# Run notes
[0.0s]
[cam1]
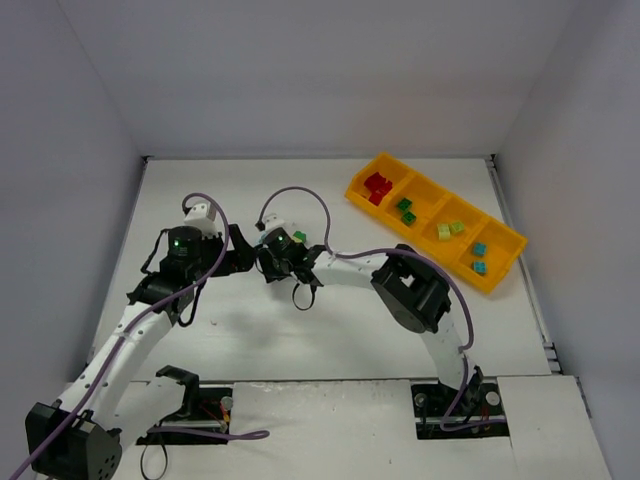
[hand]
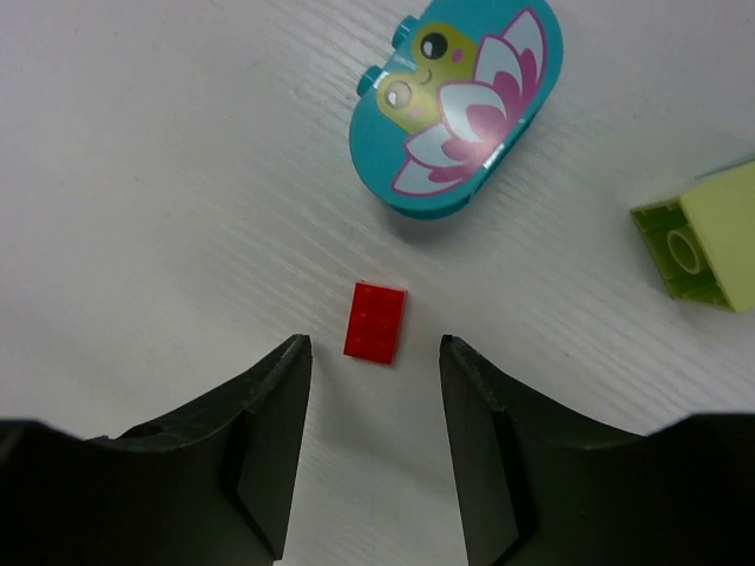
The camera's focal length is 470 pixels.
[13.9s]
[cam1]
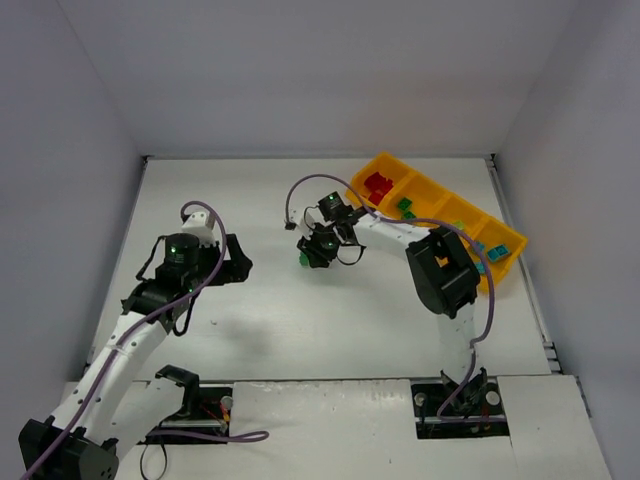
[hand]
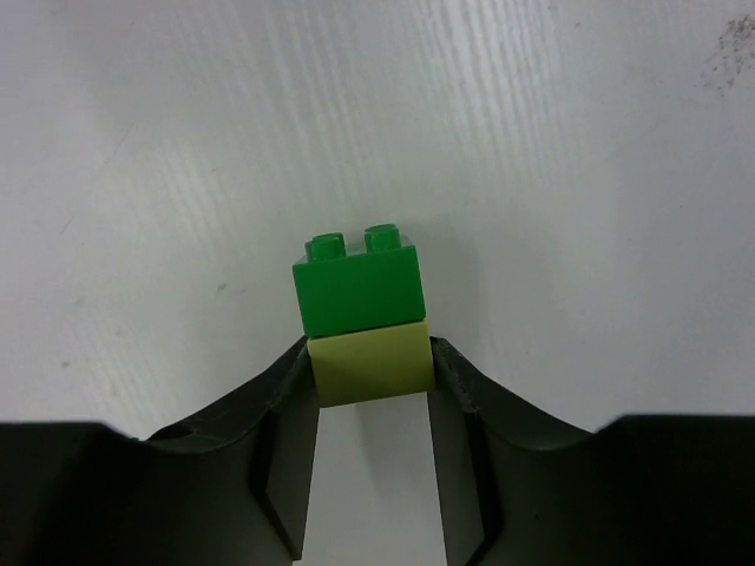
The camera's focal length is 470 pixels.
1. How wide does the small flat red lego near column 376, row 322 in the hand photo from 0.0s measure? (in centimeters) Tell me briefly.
Just about 1.7 cm.
